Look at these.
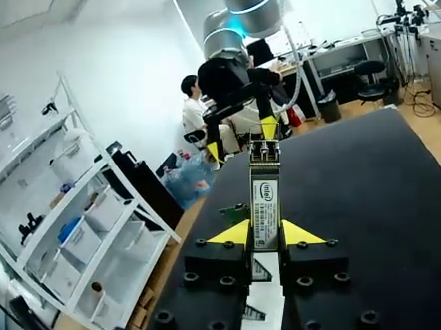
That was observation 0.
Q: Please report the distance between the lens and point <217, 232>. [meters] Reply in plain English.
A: 0.55 m or so.
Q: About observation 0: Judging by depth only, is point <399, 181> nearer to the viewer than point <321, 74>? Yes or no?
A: yes
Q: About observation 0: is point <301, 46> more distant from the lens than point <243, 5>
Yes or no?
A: yes
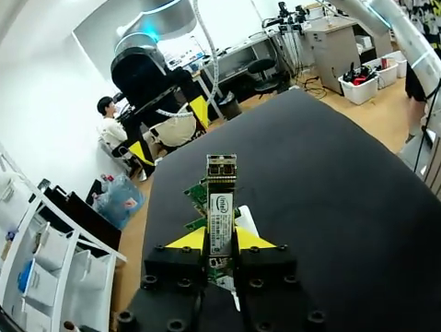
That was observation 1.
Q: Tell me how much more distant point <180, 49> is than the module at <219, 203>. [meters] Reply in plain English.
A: Around 2.33 m, I think.
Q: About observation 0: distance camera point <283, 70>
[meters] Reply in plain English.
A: It's roughly 2.18 m from the lens.
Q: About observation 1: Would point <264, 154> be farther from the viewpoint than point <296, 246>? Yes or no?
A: yes
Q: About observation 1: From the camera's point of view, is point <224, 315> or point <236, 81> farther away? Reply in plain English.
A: Point <236, 81>.
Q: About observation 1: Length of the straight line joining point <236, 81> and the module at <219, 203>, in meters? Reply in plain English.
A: About 2.83 m, straight-line.
